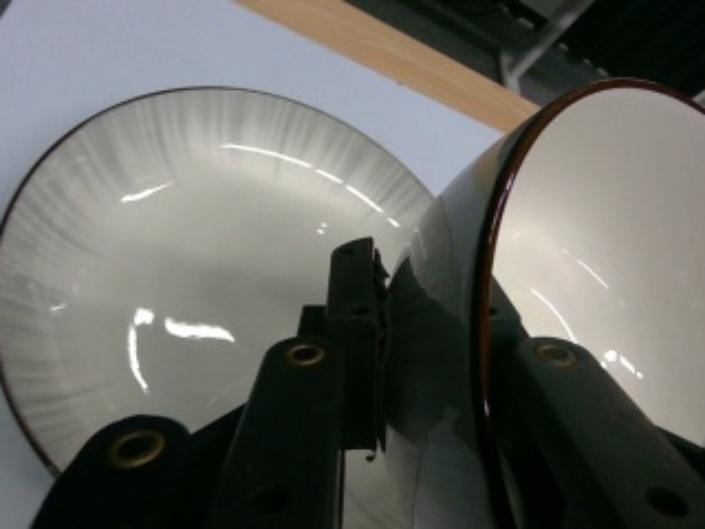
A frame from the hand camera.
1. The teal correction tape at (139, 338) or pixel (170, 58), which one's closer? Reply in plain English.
I don't see any teal correction tape in this image.
2. Tell me how far into the scene pixel (373, 67) sits, measured from the camera. [centimetres] Reply in plain English.
It's 34.9 centimetres away.
3. Give a pixel on the ribbed plate, and its distance along the optical axis in centimetres.
(188, 263), 18.6 centimetres
4. Point to a bowl, then give the depth in centimetres.
(651, 252), 14.2 centimetres
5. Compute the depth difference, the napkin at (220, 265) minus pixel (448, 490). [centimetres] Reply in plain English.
This image doesn't seem to have a napkin in it.
